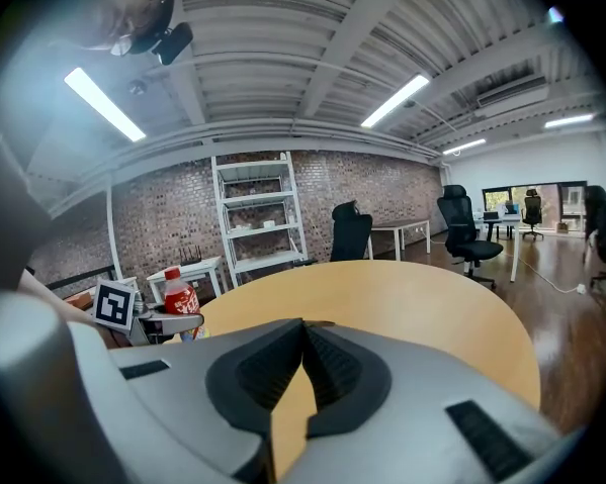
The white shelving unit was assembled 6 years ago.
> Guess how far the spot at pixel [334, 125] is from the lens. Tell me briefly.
Estimated at 211 cm.
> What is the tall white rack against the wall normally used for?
It is normally used for storing or displaying items on its shelves.
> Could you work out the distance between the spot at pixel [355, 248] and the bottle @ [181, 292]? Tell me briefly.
Around 112 cm.
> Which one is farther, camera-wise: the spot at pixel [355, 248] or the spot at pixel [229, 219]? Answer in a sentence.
It would be the spot at pixel [229, 219].
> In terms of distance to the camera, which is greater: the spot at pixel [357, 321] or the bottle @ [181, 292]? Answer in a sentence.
The spot at pixel [357, 321] is deeper.
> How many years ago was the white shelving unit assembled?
The white shelving unit was assembled 6 years ago.
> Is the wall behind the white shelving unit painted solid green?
No, the wall behind the white shelving unit is made of brick.
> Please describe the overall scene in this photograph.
The photograph shows a spacious indoor room, resembling an office or workshop, seen through a wide-angle lens with a gripper in the foreground. A rounded wooden-coloured surface lies just beyond the gripper, with shelving, desks and black chairs further back. Bright strip lights hang from the ceiling, and windows are visible on the far right.
